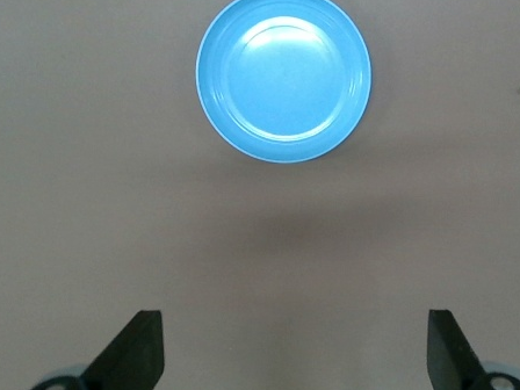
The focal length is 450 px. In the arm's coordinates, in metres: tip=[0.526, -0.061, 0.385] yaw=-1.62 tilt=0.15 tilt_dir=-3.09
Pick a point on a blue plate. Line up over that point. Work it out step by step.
Blue plate: pixel (283, 63)
Where the gripper would land: (311, 126)
Offset right in the picture ≈ -0.030 m
Offset up in the picture ≈ 0.075 m
Picture right, in the arm's axes = (cos(yaw), sin(yaw)) = (cos(-1.62), sin(-1.62)) = (-0.049, -0.999)
Picture up, in the arm's axes = (-sin(yaw), cos(yaw)) = (0.999, -0.049)
Move = offset right · picture right + offset up · picture up = -0.030 · (-0.049, -0.999) + 0.075 · (0.999, -0.049) = (0.076, 0.026) m
New position = tip + move = (0.526, -0.061) + (0.076, 0.026) = (0.602, -0.035) m
Distance to move = √(0.076² + 0.026²) = 0.080 m
Lined up before moving (within 0.02 m)? 0.080 ≥ 0.02, so no
